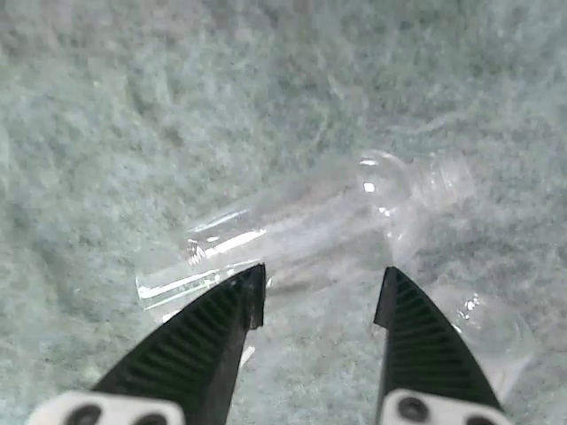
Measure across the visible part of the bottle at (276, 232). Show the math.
Real size ≈ 13.4 cm
Edges: (137, 268), (472, 182)
Apparent size = sqrt((472 - 137)^2 + (268 - 182)^2) = 346 px
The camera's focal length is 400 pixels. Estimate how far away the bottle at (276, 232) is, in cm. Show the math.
Depth = focal length * real size / apparent size = 400 * 13.4 / 346 = 15.5 cm
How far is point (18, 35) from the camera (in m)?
0.122
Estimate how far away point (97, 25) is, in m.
0.121
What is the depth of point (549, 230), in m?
0.159
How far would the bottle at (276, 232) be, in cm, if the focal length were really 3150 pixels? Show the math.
Depth = focal length * real size / apparent size = 3150 * 13.4 / 346 = 122.0 cm
